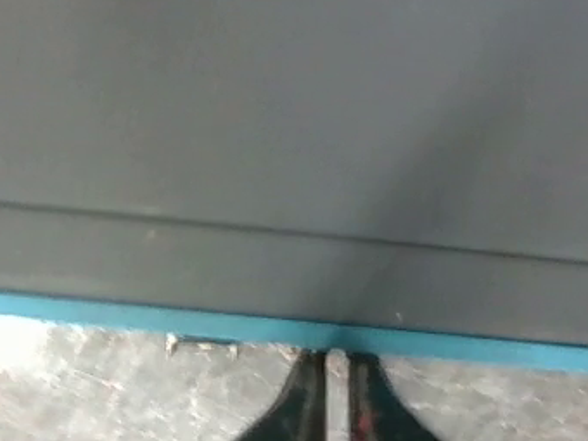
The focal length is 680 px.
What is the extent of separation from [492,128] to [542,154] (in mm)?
10

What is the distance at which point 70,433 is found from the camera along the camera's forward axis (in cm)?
17.2

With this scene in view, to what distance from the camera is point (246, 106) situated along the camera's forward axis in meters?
0.121

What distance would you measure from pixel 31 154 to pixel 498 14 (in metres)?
0.085

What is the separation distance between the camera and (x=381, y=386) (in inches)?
4.52

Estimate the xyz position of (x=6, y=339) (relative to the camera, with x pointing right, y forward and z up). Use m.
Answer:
(-0.071, 0.170, -0.030)

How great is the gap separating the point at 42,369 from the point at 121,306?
0.059 metres

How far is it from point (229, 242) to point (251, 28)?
0.123 ft

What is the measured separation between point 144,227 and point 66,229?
14mm

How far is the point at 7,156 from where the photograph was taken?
0.123 metres

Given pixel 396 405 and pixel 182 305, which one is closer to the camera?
pixel 396 405

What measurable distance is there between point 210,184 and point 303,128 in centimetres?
1.9

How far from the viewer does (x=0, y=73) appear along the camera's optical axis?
12.1 centimetres

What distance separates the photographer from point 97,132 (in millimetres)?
122

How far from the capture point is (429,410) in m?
0.168

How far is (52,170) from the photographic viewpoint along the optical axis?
4.84 inches

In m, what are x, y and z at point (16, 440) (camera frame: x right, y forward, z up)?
(-0.070, 0.173, -0.056)

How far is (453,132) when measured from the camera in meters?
0.119

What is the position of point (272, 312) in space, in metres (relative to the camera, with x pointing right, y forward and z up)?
(-0.004, 0.125, -0.017)
